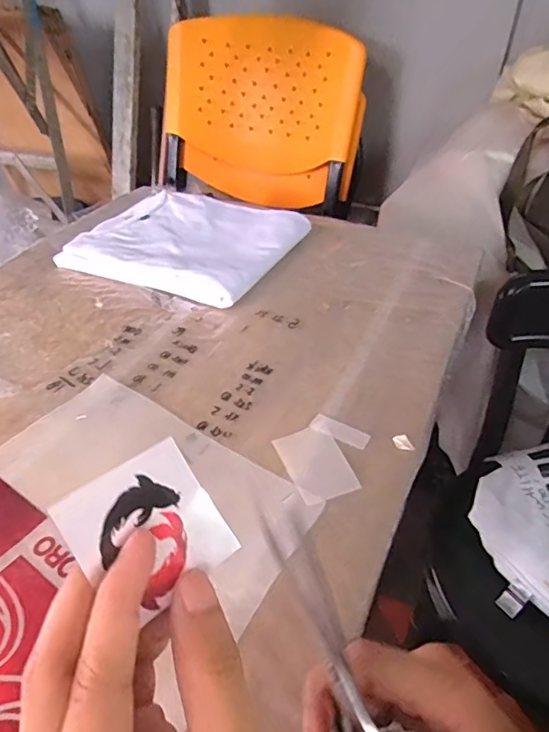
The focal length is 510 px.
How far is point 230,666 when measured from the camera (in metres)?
0.16

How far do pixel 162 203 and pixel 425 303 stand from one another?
414mm

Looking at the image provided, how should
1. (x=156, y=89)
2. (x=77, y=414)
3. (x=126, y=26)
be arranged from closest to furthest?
(x=77, y=414) → (x=126, y=26) → (x=156, y=89)

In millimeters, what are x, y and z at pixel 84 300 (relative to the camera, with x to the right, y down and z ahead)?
(-217, -75, 581)

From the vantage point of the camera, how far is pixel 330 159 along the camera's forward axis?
114.0 cm

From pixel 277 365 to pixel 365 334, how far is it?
0.10 meters

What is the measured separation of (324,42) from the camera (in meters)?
1.08

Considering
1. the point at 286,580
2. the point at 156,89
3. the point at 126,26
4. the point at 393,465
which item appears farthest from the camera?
the point at 156,89

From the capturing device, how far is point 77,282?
2.030 feet

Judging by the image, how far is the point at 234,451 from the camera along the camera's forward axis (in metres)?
0.42

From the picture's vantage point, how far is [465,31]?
1093 millimetres

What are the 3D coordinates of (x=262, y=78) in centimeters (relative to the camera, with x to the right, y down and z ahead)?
(-2.7, -66.1, 116.6)

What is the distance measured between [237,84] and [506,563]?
44.40 inches

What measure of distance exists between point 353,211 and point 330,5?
47.3 cm

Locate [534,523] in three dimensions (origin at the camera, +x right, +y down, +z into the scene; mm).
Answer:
(354, 215, 692)

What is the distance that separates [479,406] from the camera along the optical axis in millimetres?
828

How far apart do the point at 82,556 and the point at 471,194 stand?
32.82 inches

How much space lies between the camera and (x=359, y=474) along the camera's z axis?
394mm

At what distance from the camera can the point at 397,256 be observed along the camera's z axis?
2.181ft

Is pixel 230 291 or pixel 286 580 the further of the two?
pixel 230 291

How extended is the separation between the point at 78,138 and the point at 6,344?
3.342ft

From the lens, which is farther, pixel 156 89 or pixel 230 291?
pixel 156 89

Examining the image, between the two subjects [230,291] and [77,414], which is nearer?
[77,414]
